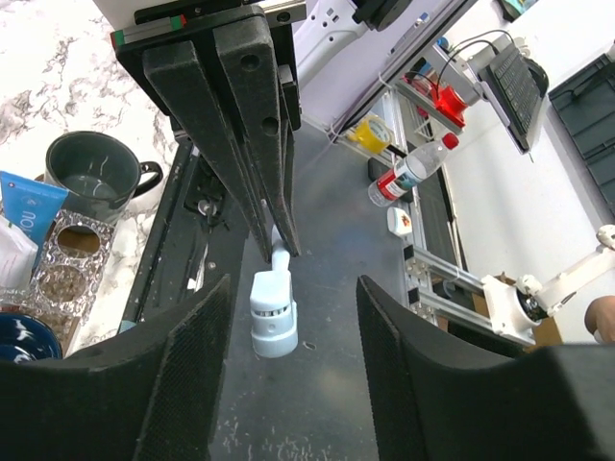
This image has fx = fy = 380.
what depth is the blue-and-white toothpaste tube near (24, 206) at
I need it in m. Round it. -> The camera is 0.31 metres from the blue-and-white toothpaste tube near (24, 206).
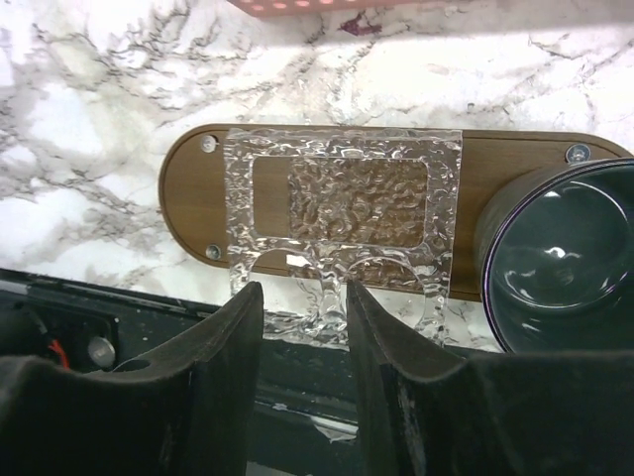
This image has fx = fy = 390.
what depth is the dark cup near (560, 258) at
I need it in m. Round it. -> The camera is 0.21 metres from the dark cup near (560, 258).
